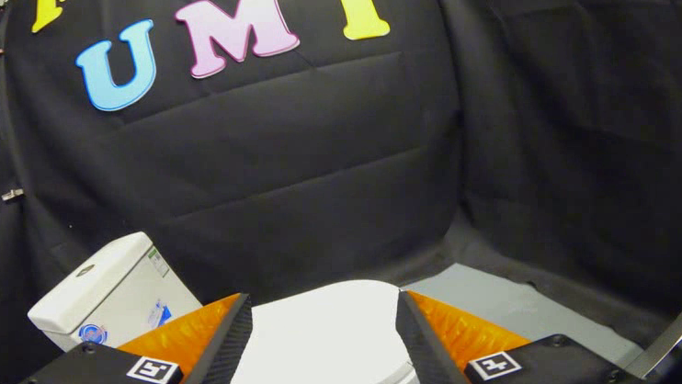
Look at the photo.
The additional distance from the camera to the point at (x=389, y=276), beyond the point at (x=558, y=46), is 52.0 centimeters.
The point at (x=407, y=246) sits 108.5 centimeters from the camera.
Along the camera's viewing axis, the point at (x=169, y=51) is 72.3 centimeters out.
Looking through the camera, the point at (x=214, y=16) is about 73.0 centimeters away.
